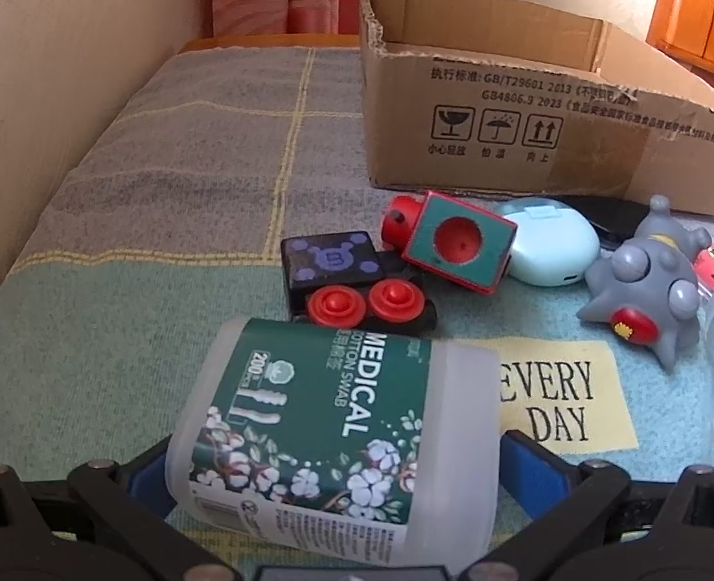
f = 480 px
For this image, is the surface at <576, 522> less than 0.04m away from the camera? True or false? False
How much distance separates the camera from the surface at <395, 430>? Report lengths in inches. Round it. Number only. 4
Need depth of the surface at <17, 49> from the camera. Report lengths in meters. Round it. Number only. 0.20
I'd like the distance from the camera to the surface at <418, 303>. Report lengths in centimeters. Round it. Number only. 16
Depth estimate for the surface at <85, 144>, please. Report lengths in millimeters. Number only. 295
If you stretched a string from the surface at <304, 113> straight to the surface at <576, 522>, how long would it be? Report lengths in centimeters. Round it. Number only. 30
